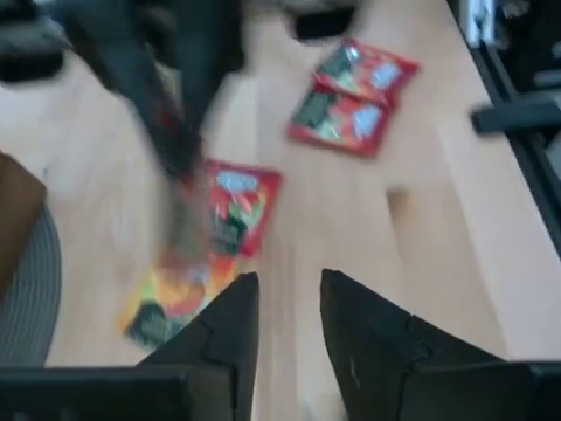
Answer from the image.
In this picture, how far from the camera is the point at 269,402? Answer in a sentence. As far as I can tell, the point at 269,402 is 21.5 cm from the camera.
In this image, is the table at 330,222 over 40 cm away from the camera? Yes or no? no
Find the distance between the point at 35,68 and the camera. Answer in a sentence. The distance between the lens and the point at 35,68 is 18.3 cm.
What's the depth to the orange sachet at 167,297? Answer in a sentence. Relative to the camera, the orange sachet at 167,297 sits at a depth of 25.3 cm.
